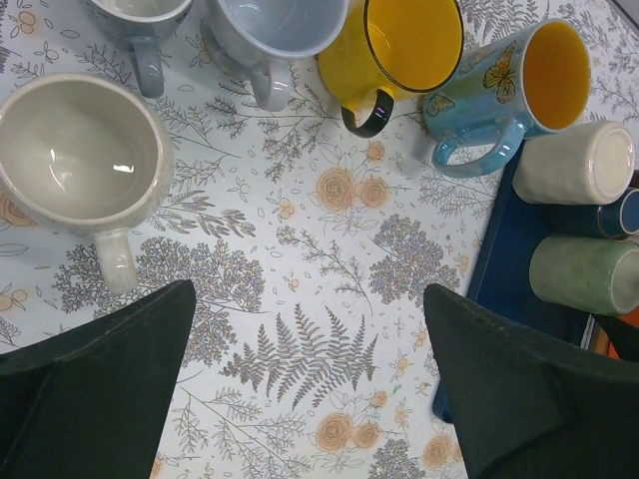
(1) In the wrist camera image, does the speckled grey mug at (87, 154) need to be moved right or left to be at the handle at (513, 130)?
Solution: right
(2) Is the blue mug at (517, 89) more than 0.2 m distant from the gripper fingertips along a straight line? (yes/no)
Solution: Yes
